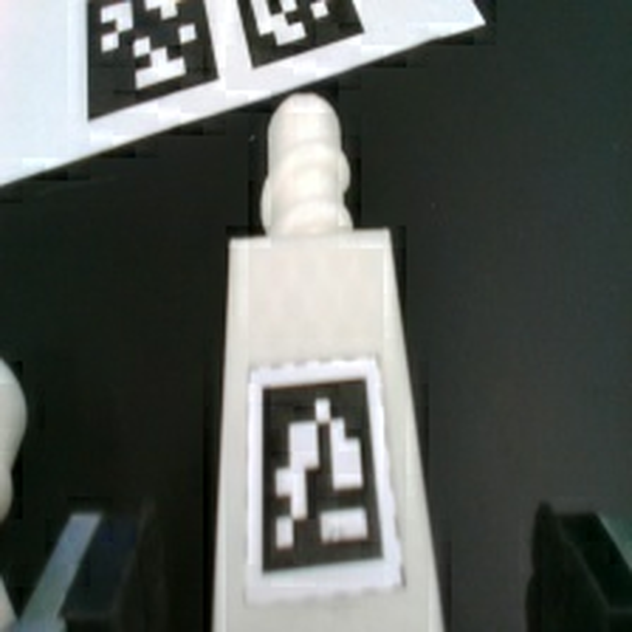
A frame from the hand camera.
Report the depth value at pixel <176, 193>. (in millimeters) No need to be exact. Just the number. 151
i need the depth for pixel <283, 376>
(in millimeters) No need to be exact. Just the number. 82
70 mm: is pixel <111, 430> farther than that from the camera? Yes.
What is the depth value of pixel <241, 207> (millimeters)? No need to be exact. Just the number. 149
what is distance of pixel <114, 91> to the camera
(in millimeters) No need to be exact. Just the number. 170
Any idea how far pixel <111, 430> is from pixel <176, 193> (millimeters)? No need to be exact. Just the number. 52
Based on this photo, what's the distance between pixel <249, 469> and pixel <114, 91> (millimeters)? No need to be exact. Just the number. 132
